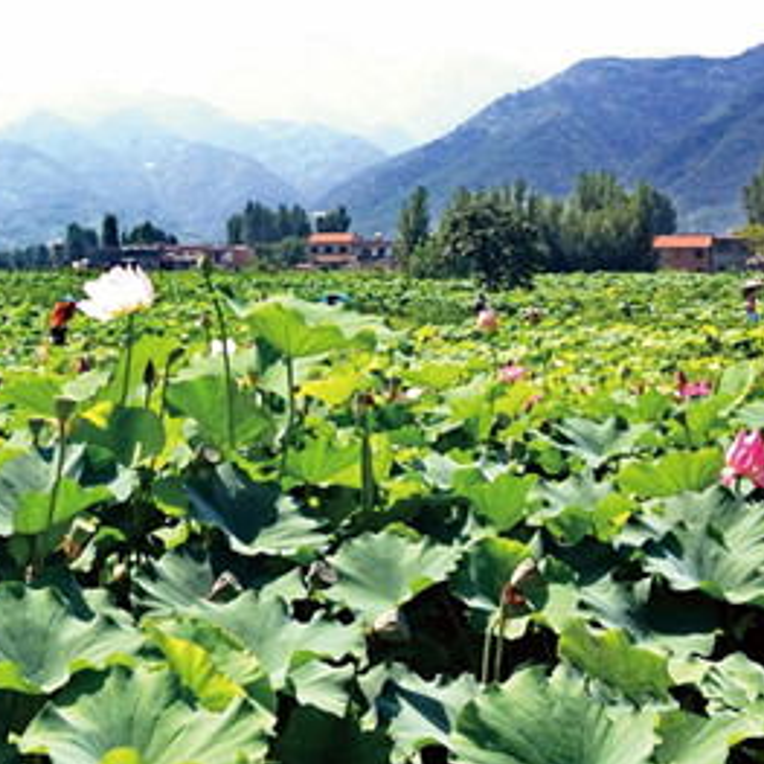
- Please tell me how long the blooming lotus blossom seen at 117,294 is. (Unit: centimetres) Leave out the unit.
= 20
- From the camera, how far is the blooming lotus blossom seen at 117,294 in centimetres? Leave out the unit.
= 389
